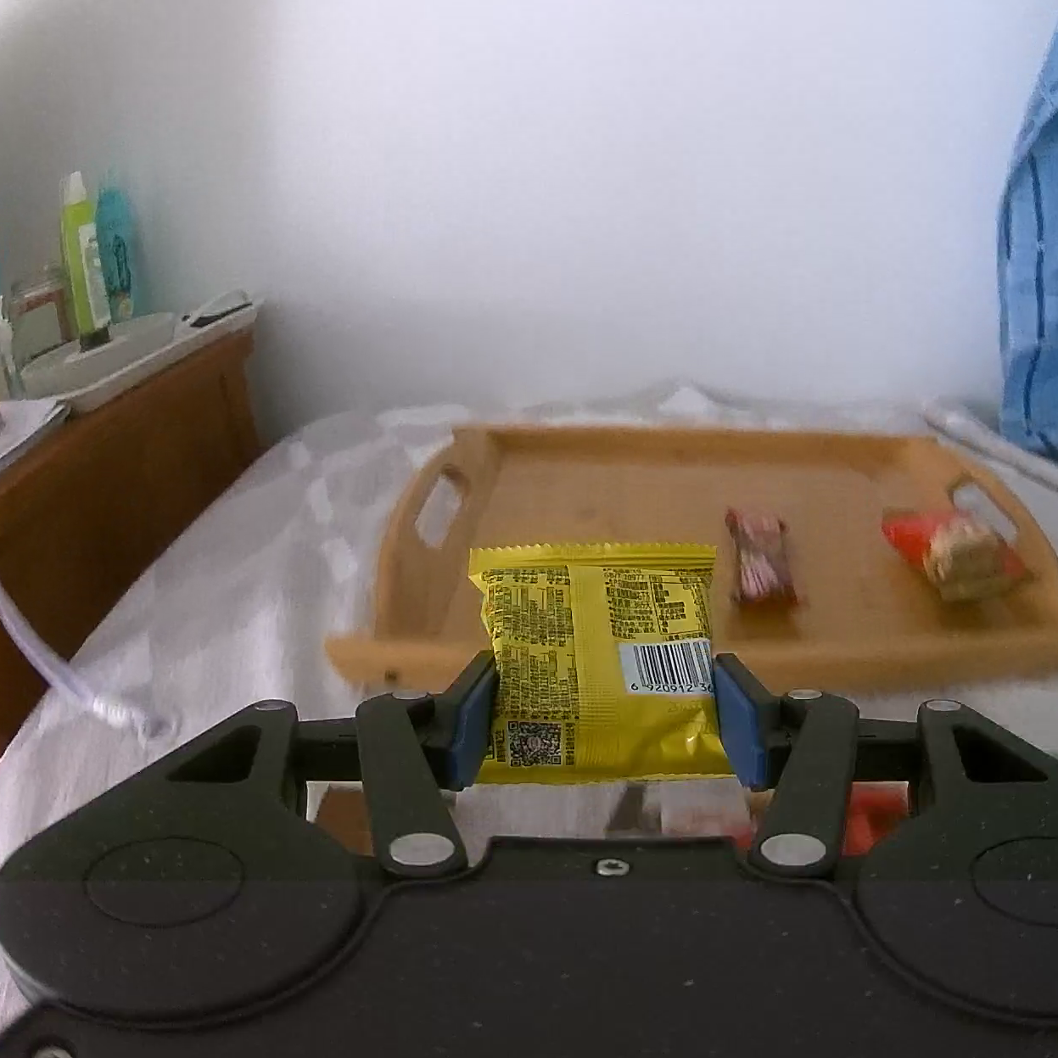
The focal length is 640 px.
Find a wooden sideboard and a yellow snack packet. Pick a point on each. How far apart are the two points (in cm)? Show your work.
Wooden sideboard: pixel (89, 454), depth ~ 35.0 cm
Yellow snack packet: pixel (595, 657), depth ~ 14.6 cm
Gap in the image plane ~ 39.0 cm
Depth gap = 35.0 - 14.6 = 20.4 cm
Total distance = sqrt(gap in the image plane**2 + depth gap**2) = sqrt(39.0**2 + 20.4**2) = 44.0 cm
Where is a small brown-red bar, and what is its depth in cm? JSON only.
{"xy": [758, 568], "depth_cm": 30.6}
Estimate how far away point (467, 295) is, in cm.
61.9
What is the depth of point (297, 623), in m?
0.301
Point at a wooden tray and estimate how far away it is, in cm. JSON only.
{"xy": [615, 488], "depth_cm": 41.9}
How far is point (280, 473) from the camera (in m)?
0.503
